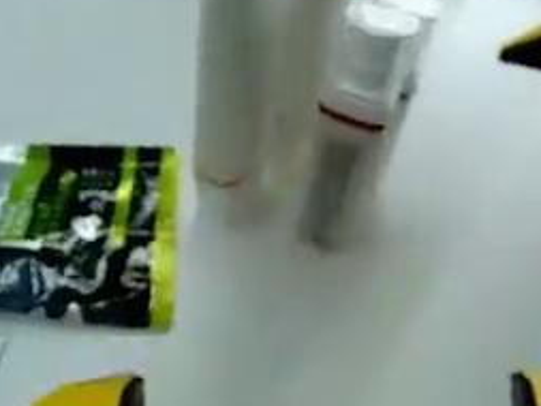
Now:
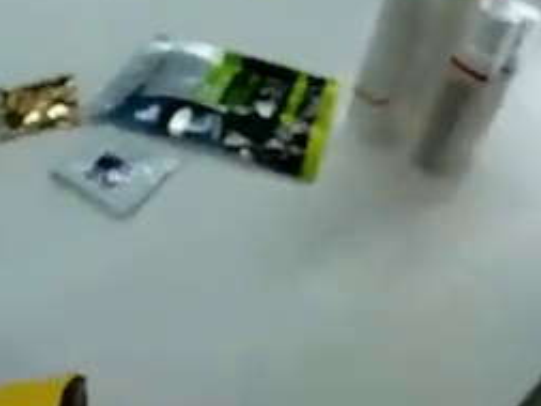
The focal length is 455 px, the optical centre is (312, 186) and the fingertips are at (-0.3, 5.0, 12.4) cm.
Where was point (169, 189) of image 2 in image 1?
out of view
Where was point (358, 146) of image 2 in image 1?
[223, 234]
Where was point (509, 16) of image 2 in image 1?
[396, 22]
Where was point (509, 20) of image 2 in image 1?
[399, 31]
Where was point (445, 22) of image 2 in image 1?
[298, 46]
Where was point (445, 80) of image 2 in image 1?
[320, 133]
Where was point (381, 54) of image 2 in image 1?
[219, 117]
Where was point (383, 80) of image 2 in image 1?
[230, 153]
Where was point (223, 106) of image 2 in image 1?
[33, 240]
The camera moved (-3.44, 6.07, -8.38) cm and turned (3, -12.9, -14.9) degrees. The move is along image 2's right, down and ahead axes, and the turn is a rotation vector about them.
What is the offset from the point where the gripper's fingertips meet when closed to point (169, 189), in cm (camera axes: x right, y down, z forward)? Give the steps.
Same point in image 1: out of view, so can't triangulate
Estimated depth ≈ 24.6 cm
Right of the camera ≈ -8.0 cm
Down from the camera ≈ 0.2 cm
From the fingertips = (right, down, depth) − fingertips = (-8.0, 0.2, 24.6) − (-0.3, 5.0, 12.4) = (-7.7, -4.8, 12.2) cm
Between the fingers? no
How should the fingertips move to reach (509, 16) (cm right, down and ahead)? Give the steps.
Same point in image 1: (396, 22)
Lens distortion: too large to triangulate
Estimated depth ≈ 23.1 cm
Right of the camera ≈ 11.4 cm
Down from the camera ≈ -9.8 cm
From the fingertips = (right, down, depth) − fingertips = (11.4, -9.8, 23.1) − (-0.3, 5.0, 12.4) = (11.7, -14.8, 10.7) cm
Between the fingers? no
